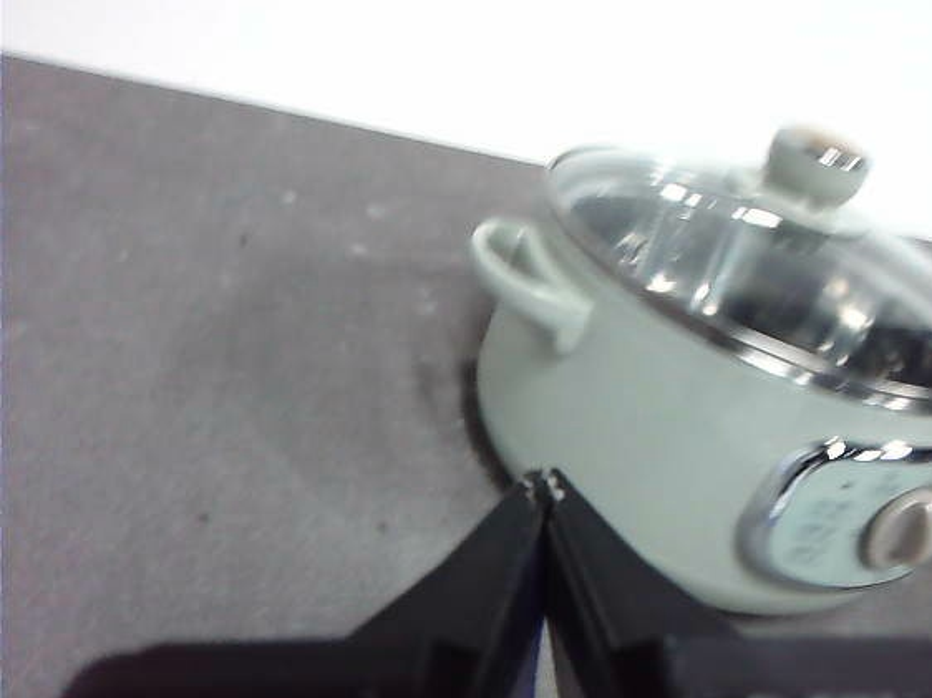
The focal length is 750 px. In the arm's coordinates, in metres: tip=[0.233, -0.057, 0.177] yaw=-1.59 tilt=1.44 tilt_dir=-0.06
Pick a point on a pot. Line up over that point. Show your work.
Pot: at (697, 443)
Spot straight below the gripper: below the image
Gap right in the image ~ 0.082 m
Gap up in the image ~ 0.135 m
Image right, in the arm's axes = (cos(yaw), sin(yaw)) = (cos(-1.59), sin(-1.59)) = (-0.019, -1.000)
Image up, in the arm's axes = (-sin(yaw), cos(yaw)) = (1.000, -0.019)
Move = gap right * image right + gap up * image up = 0.082 * (-0.019, -1.000) + 0.135 * (1.000, -0.019) = (0.133, -0.085) m
New position = tip + move = (0.233, -0.057) + (0.133, -0.085) = (0.366, -0.142) m
Length of the move = sqrt(0.133**2 + (-0.085)**2) = 0.158 m
Lined up already (within 0.02 m)? 0.158 >= 0.02, so no
